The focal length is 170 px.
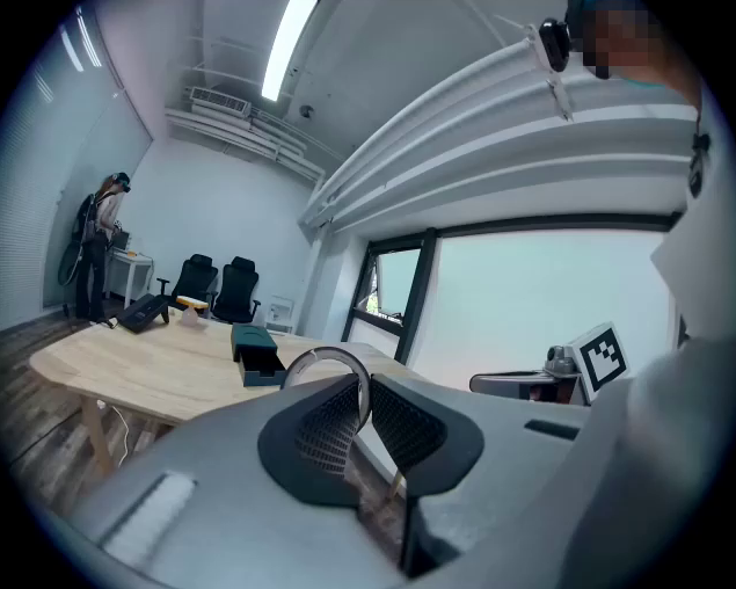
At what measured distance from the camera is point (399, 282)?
1976 mm

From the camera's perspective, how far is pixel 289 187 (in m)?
2.533

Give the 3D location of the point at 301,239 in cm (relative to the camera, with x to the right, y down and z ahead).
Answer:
(-113.1, -94.2, 281.2)

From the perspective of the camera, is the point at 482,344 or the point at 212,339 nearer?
the point at 212,339

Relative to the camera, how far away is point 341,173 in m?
1.279

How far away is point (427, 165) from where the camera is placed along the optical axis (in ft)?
3.428

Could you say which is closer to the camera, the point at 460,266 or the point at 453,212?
the point at 453,212

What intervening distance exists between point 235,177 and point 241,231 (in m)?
0.882

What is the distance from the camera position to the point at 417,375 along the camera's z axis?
0.906 metres

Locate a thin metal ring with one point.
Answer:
(325,351)

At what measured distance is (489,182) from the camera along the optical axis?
0.790 metres

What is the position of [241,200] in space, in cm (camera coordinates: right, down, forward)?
(-193.9, -144.3, 214.0)

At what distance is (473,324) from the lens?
108.4cm

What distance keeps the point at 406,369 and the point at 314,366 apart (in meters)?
0.541

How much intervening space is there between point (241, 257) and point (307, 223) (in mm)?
1205

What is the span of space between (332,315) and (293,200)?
2110mm

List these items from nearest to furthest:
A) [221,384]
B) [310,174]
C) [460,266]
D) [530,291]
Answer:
[221,384] < [530,291] < [460,266] < [310,174]

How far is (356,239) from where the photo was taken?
6.957ft
